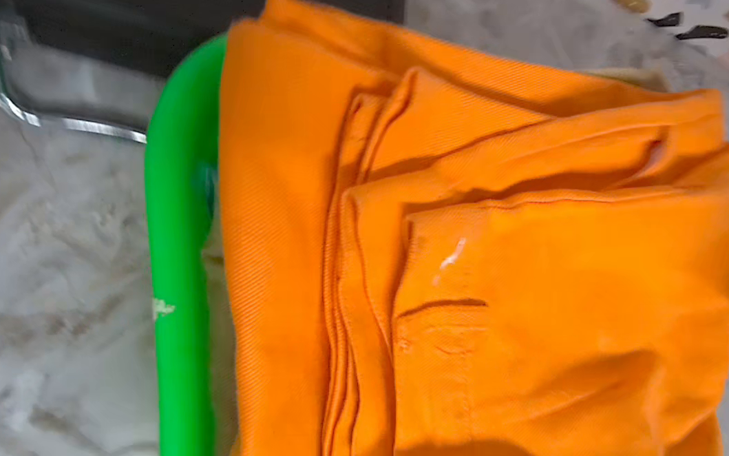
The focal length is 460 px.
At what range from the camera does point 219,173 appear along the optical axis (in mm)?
189

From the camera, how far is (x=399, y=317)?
200 millimetres

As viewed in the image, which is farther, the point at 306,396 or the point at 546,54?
the point at 546,54

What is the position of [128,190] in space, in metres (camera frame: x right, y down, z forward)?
(-0.134, -0.019, 0.275)

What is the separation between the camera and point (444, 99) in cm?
21.1

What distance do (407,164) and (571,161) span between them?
90mm

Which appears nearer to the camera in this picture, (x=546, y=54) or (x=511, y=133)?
(x=511, y=133)

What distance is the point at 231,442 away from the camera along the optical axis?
203mm

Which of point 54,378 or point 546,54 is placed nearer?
point 54,378

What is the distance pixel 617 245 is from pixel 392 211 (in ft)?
0.445

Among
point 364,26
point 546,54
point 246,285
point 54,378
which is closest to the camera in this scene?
point 246,285

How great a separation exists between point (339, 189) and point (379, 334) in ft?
0.200

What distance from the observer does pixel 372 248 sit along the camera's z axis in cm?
19.3

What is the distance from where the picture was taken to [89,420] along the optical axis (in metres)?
0.259

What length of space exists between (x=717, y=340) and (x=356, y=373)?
9.24 inches

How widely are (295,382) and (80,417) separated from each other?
0.148 metres

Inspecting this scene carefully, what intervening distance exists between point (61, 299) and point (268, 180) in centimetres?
15.3

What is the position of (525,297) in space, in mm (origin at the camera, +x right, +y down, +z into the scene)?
(83, 34, 231)

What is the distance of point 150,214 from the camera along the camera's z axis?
193mm

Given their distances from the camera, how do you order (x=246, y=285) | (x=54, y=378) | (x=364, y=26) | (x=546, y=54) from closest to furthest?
(x=246, y=285) → (x=364, y=26) → (x=54, y=378) → (x=546, y=54)

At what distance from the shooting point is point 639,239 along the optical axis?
248 mm

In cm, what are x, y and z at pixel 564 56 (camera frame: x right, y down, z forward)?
(18.9, -14.9, 43.6)

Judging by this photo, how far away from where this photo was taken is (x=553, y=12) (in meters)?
0.433
